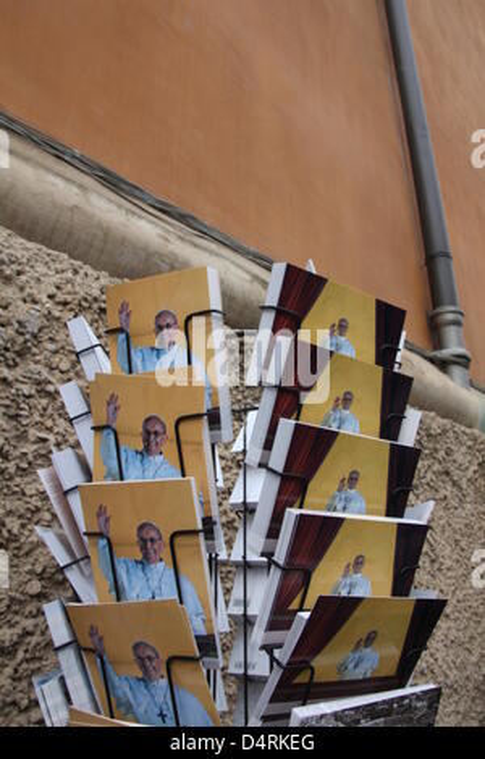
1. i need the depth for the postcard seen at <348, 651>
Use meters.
approximately 0.758 m
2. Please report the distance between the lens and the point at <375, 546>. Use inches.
approximately 31.3 in
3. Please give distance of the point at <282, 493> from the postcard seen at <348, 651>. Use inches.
approximately 4.5 in
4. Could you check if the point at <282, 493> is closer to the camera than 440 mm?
no
